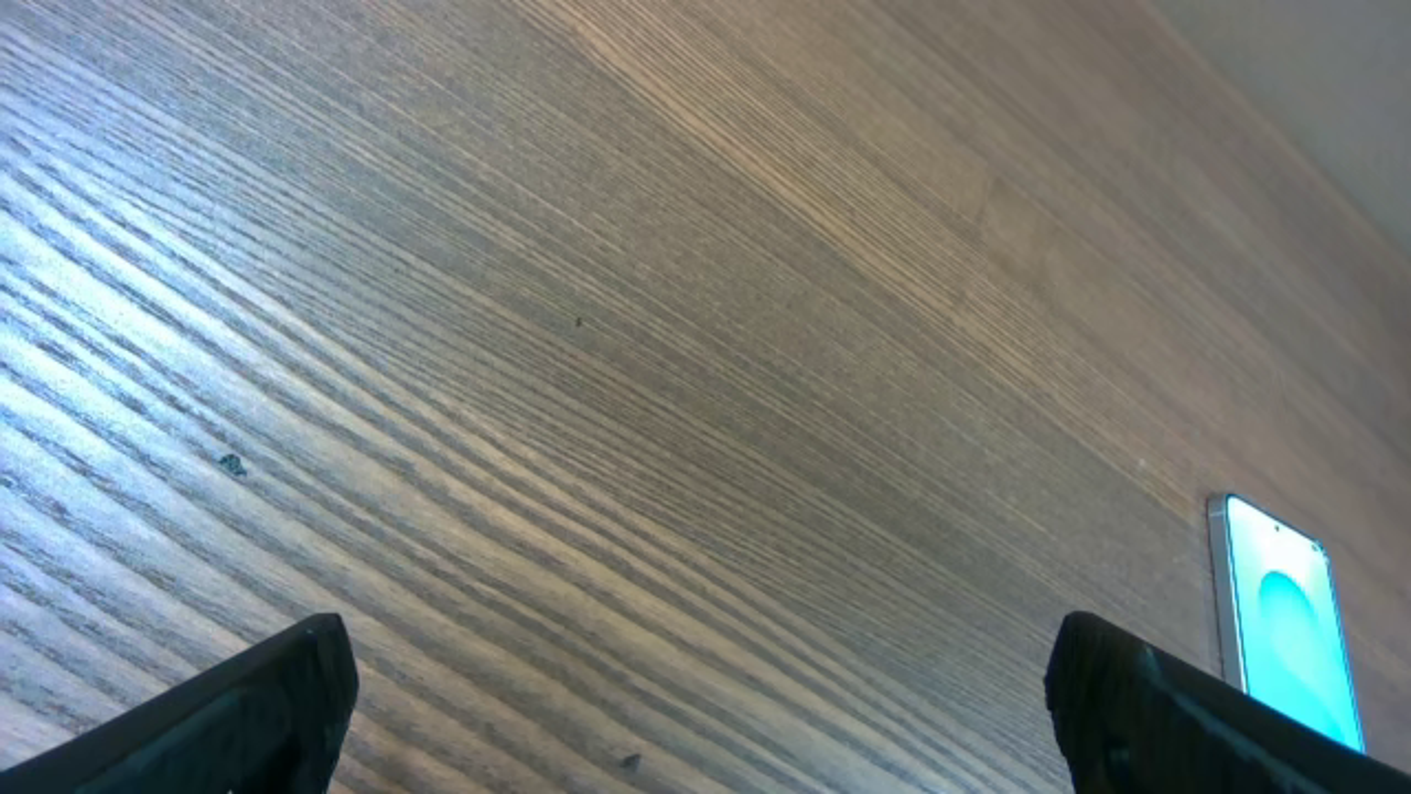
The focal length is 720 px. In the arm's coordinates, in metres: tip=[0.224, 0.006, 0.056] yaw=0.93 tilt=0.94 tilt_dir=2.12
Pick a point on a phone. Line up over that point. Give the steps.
Phone: at (1275, 594)
Where the gripper would land: (550, 668)
Offset right in the image ≈ 0.291 m
Offset up in the image ≈ 0.033 m
Image right, in the arm's axes = (cos(yaw), sin(yaw)) = (cos(0.93), sin(0.93)) = (0.598, 0.802)
Image up, in the arm's axes = (-sin(yaw), cos(yaw)) = (-0.802, 0.598)
Move = offset right × image right + offset up × image up = 0.291 × (0.598, 0.802) + 0.033 × (-0.802, 0.598) = (0.148, 0.253) m
Target = tip + move = (0.224, 0.006) + (0.148, 0.253) = (0.372, 0.259) m
Distance to move = √(0.148² + 0.253²) = 0.293 m
Lined up to begin with (within 0.02 m)? 0.293 ≥ 0.02, so no
